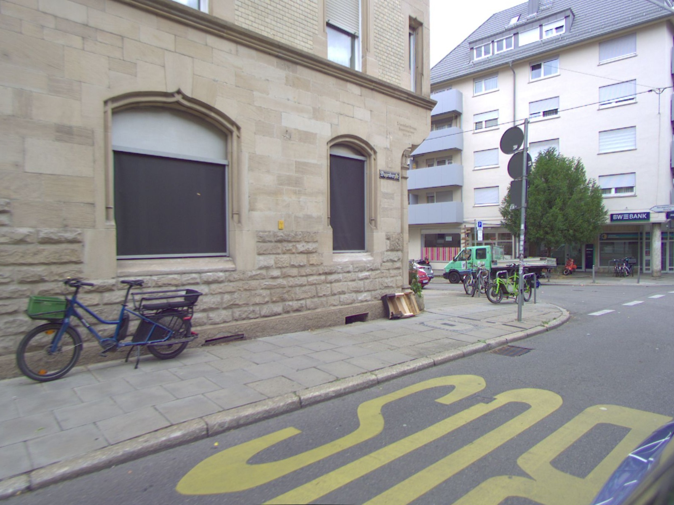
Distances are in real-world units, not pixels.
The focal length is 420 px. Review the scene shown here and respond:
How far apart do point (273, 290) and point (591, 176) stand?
2928 centimetres

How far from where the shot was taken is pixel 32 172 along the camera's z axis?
4.63 m

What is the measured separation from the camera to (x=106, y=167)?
207 inches

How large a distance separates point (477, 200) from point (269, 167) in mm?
30187

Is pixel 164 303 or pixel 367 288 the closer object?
pixel 164 303

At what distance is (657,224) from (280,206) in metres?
29.2

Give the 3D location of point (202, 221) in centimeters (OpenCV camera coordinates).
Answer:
(-208, -47, 634)

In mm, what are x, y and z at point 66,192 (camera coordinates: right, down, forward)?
(-3305, -702, 4882)

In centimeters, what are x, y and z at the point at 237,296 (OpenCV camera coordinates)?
(-159, 67, 656)

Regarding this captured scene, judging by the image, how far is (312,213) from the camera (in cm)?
767

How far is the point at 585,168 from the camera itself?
2808 centimetres

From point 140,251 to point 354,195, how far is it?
14.8 feet

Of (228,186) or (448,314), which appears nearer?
(228,186)

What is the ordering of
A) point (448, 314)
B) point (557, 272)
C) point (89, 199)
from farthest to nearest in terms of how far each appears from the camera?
point (557, 272)
point (448, 314)
point (89, 199)

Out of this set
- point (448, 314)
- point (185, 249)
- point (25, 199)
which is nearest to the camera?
point (25, 199)

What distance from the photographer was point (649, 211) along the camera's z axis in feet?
90.0

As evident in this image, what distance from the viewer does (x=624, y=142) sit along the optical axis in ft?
92.6

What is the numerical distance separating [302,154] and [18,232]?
4476 millimetres

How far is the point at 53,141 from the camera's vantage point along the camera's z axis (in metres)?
4.78

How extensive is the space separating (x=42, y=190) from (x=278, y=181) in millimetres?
3480

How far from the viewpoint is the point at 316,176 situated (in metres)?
7.75

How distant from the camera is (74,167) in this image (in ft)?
16.2

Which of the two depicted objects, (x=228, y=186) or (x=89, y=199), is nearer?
(x=89, y=199)
